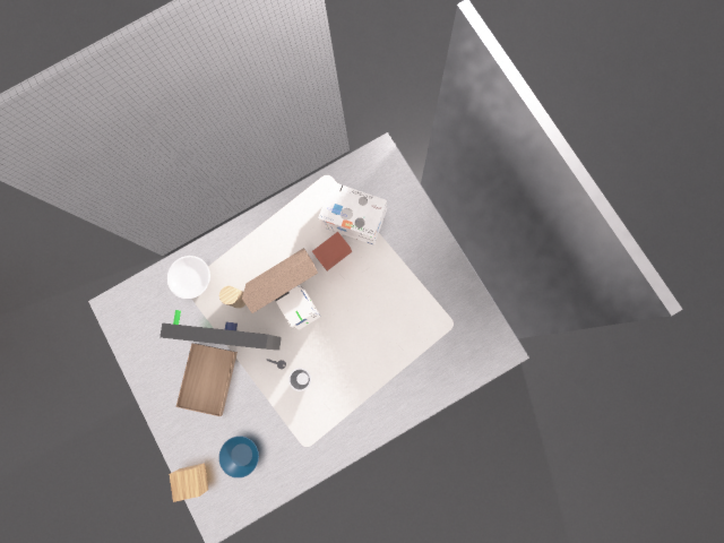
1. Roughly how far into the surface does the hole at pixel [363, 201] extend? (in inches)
0.5 inches
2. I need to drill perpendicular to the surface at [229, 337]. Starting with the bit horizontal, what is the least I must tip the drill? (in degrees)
90°
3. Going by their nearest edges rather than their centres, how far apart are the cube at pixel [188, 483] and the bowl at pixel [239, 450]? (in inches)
1.6 inches
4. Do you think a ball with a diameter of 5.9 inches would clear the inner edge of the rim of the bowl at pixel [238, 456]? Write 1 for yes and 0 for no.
0
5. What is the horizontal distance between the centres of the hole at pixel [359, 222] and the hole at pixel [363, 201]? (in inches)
1.8 inches
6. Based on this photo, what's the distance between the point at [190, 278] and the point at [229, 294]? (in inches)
5.6 inches
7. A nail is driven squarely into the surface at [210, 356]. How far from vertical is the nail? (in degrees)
0°
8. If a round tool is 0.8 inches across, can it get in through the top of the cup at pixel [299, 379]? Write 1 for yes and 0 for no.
1
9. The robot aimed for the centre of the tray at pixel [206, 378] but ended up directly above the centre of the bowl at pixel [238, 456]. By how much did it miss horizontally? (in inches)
6.8 inches
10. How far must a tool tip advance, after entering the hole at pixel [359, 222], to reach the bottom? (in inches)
0.9 inches
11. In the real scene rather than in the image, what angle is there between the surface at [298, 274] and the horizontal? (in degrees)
22°
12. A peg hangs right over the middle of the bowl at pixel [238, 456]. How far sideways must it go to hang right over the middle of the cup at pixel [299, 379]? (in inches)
7.8 inches
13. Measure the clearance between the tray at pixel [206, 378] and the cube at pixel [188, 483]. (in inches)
4.0 inches
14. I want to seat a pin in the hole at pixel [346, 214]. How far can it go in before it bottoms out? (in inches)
0.5 inches
